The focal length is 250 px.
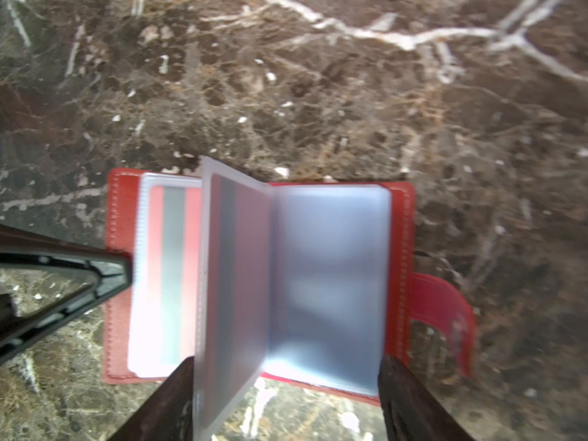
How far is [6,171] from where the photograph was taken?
0.205 meters

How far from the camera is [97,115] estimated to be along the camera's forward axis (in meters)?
0.183

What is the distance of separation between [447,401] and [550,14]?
0.574 feet

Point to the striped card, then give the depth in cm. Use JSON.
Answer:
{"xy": [171, 275], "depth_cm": 12.8}

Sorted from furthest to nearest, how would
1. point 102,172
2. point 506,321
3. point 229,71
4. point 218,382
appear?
1. point 102,172
2. point 229,71
3. point 506,321
4. point 218,382

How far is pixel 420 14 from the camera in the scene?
5.20 inches

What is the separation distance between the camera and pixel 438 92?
128 millimetres

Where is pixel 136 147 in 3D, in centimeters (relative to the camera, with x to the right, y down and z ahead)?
(-11.1, -4.8, 17.3)

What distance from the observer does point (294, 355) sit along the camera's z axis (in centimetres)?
13.1

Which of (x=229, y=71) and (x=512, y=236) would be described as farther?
(x=229, y=71)

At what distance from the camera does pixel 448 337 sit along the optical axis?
0.119 metres

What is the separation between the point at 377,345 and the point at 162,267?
0.382 feet

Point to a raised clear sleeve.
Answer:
[233,290]

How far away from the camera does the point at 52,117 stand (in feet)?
0.639

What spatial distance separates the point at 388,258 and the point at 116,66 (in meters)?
0.222

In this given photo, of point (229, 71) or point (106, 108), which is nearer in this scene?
point (229, 71)

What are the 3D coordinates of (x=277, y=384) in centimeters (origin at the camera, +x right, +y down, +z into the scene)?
(-1.0, 8.8, 13.9)

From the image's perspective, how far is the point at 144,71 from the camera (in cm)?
17.5

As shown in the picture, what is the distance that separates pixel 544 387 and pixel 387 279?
0.079 meters
